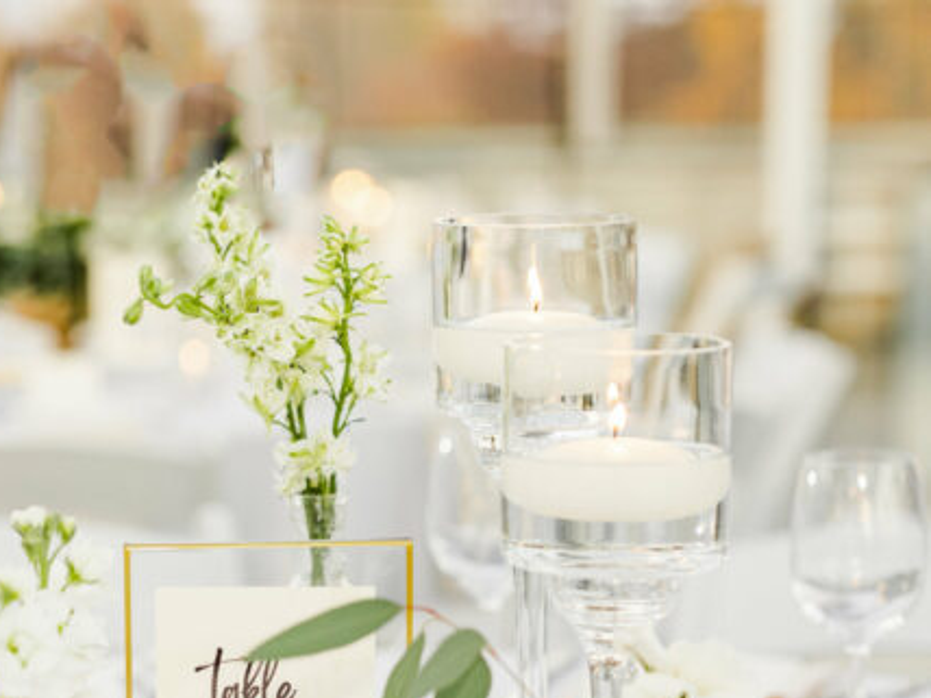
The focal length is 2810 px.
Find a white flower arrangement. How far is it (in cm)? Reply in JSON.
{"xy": [286, 335], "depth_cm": 125.5}
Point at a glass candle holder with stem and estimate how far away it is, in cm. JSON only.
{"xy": [466, 377], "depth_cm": 135.4}
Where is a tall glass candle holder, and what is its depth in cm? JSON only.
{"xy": [610, 579], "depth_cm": 124.1}
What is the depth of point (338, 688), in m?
1.269
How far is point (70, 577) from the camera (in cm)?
120.4
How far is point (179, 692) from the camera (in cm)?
126.1
